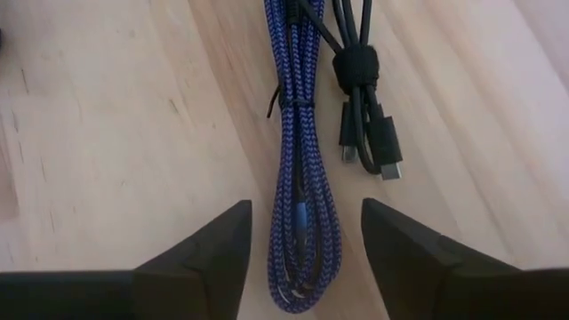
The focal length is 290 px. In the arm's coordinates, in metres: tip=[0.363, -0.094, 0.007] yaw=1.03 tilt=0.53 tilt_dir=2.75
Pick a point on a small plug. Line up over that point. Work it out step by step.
Small plug: pixel (385, 142)
Where the gripper would land: (310, 211)
Gap right in the picture: about 0.032 m
Gap up in the picture: about 0.027 m
Picture right, in the arm's axes = (cos(yaw), sin(yaw)) = (cos(1.03), sin(1.03)) = (0.515, 0.857)
Picture up, in the arm's axes = (-sin(yaw), cos(yaw)) = (-0.857, 0.515)
Move = gap right * picture right + gap up * picture up = 0.032 * (0.515, 0.857) + 0.027 * (-0.857, 0.515) = (-0.007, 0.041) m
New position = tip + move = (0.363, -0.094) + (-0.007, 0.041) = (0.356, -0.053) m
Length of the move = sqrt((-0.007)^2 + 0.041^2) = 0.042 m
Lined up before moving (within 0.02 m)? 0.042 >= 0.02, so no
